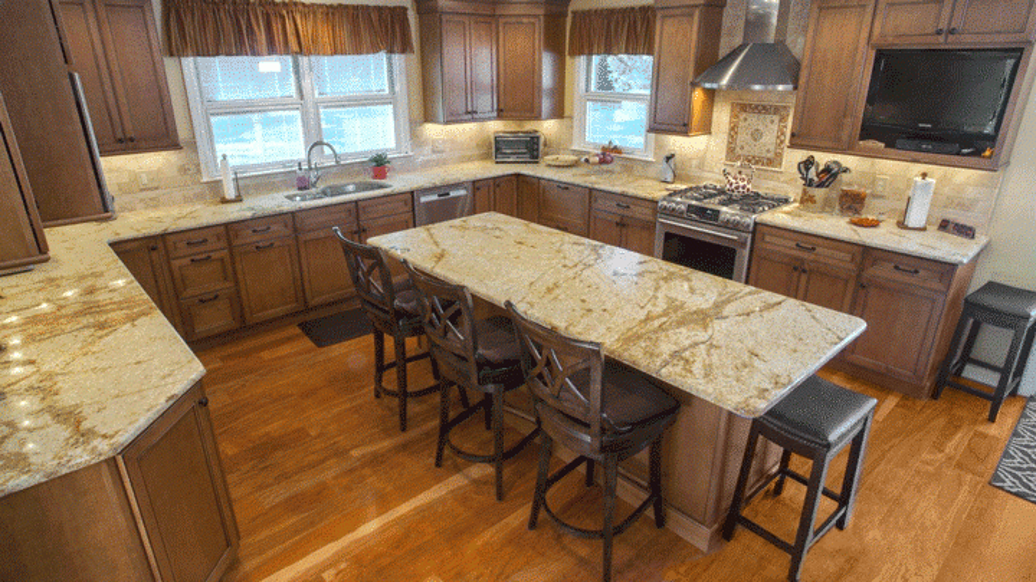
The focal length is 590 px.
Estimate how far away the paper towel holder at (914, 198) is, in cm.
370.5
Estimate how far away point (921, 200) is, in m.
3.62
